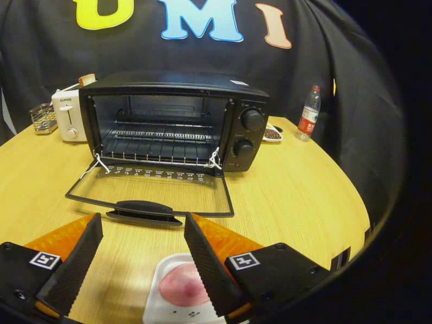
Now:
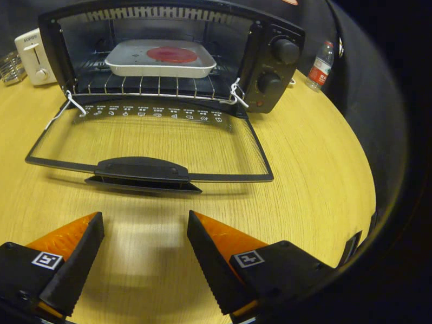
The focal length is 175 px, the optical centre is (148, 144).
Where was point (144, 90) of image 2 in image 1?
[150, 158]
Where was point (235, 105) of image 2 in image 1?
[213, 168]
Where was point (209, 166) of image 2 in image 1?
[193, 210]
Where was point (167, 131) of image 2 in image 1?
[165, 187]
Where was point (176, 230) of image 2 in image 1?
[168, 251]
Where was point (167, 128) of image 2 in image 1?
[165, 185]
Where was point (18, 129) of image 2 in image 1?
[49, 174]
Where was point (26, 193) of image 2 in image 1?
[58, 221]
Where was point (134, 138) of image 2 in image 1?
[142, 191]
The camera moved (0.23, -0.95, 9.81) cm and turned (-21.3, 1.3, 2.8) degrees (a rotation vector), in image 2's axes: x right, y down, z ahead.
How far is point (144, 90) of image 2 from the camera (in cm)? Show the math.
Same point in image 1: (150, 158)
Lens distortion: too large to triangulate
Depth ≈ 23.4 cm
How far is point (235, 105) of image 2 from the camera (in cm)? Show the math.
Same point in image 1: (213, 168)
Lens distortion: too large to triangulate
Depth ≈ 22.2 cm
